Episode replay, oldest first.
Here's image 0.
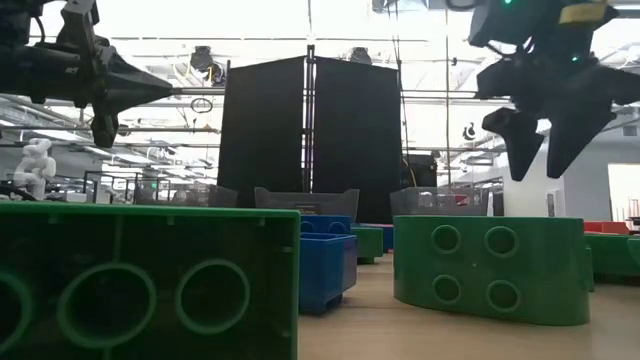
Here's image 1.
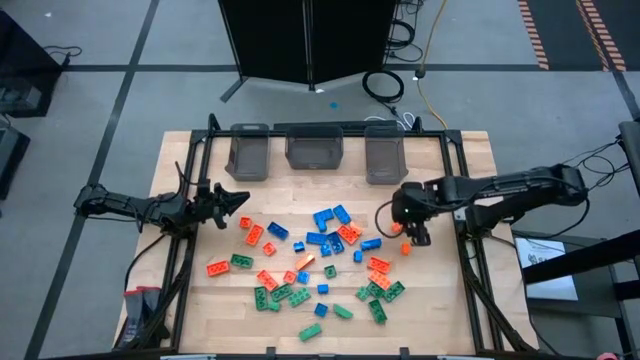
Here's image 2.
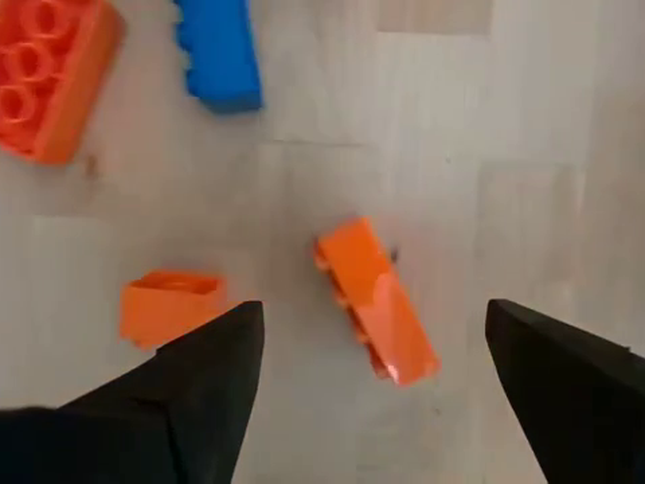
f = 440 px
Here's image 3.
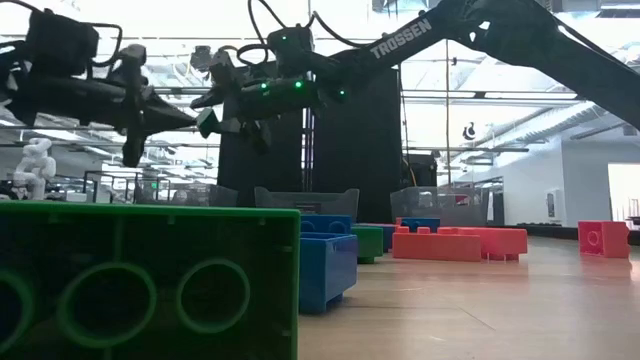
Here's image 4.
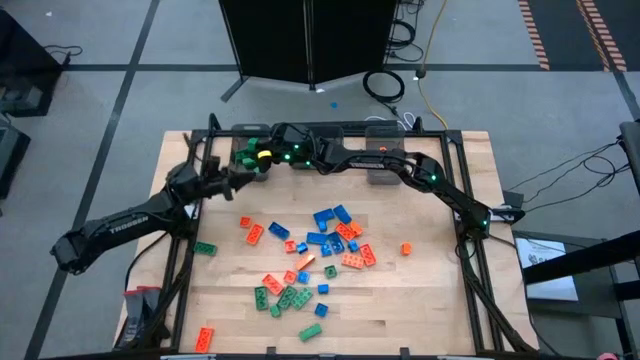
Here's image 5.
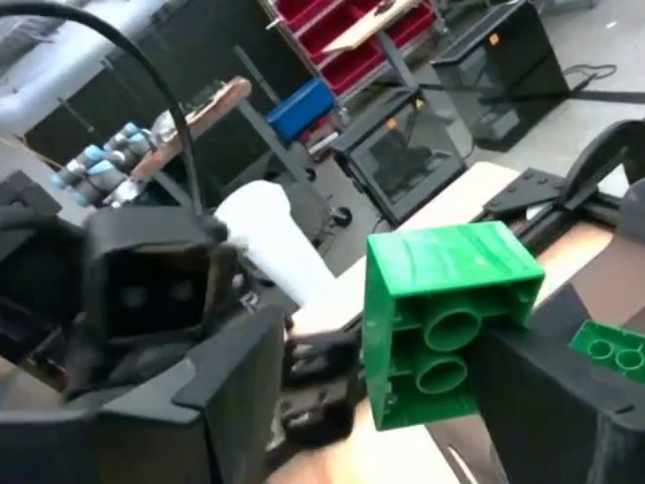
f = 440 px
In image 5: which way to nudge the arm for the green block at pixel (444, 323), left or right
Right.
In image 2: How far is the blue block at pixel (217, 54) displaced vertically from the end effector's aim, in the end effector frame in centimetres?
6.4 cm up.
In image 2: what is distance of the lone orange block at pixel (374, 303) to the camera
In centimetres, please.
15.6 cm.
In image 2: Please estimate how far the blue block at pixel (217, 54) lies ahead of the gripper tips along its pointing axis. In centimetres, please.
6.1 cm.
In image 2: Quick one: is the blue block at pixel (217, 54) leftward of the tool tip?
Yes.
